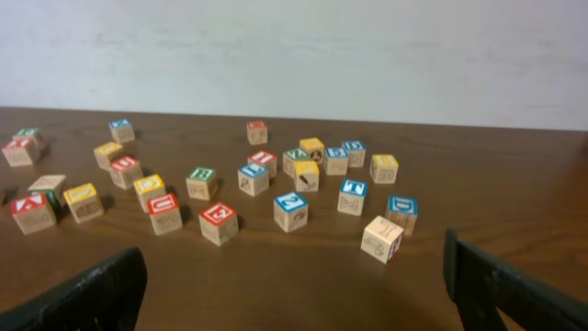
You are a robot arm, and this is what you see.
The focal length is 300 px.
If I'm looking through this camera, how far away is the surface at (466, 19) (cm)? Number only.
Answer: 51.2
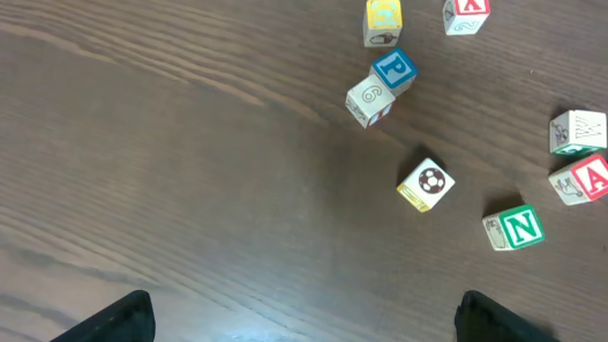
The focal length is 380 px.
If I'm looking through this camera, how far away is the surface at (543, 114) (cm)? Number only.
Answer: 34.3
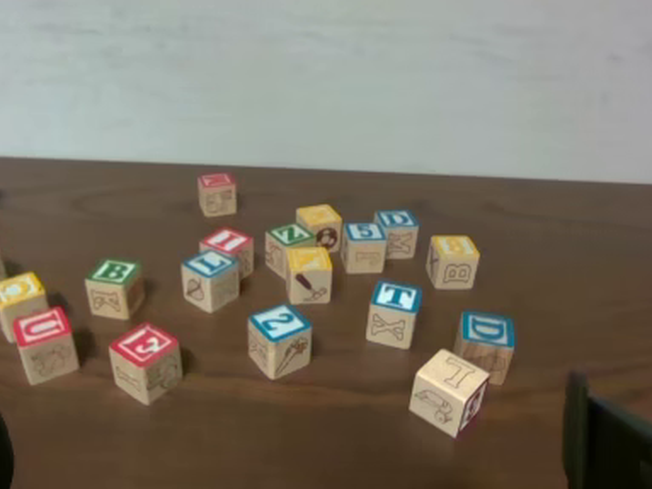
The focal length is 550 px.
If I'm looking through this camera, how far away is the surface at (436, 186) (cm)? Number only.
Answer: 60.0
